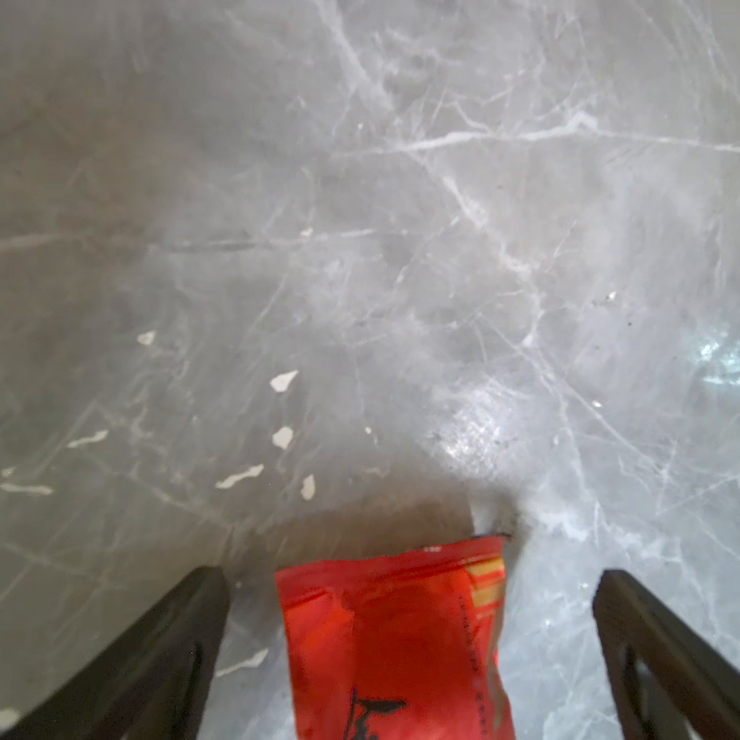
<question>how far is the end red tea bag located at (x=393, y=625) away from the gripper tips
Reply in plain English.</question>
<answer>The end red tea bag located at (x=393, y=625) is 7 millimeters away.</answer>
